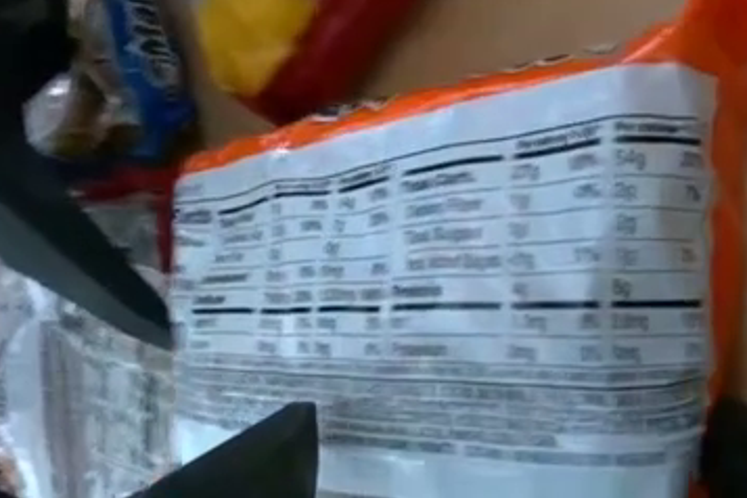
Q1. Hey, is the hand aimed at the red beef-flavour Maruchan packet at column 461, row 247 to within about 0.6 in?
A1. no

